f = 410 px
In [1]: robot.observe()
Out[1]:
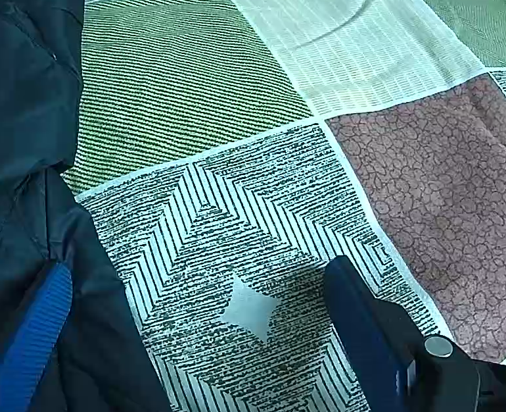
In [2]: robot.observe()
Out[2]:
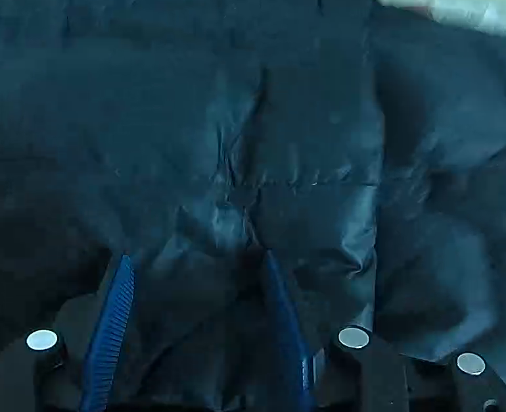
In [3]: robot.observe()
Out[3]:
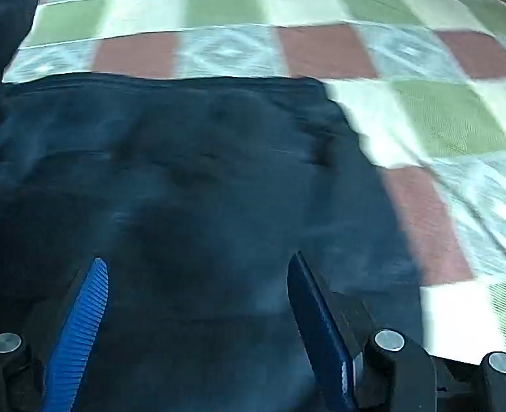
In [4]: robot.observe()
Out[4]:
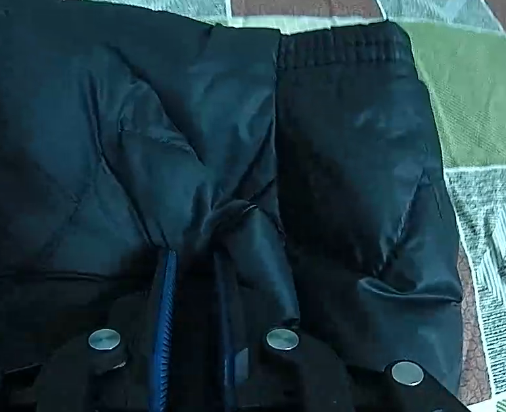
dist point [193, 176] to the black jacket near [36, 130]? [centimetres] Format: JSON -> {"value_cm": 5}
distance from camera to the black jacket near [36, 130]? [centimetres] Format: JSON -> {"value_cm": 10}
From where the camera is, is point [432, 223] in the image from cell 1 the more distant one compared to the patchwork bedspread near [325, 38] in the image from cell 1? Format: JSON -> {"value": false}
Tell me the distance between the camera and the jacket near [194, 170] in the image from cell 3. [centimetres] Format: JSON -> {"value_cm": 25}
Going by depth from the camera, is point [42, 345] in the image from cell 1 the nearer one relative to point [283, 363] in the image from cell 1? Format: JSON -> {"value": true}
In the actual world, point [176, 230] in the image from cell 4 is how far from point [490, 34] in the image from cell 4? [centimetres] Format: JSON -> {"value_cm": 25}
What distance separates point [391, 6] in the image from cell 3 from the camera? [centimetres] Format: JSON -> {"value_cm": 45}
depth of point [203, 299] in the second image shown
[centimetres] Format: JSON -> {"value_cm": 13}
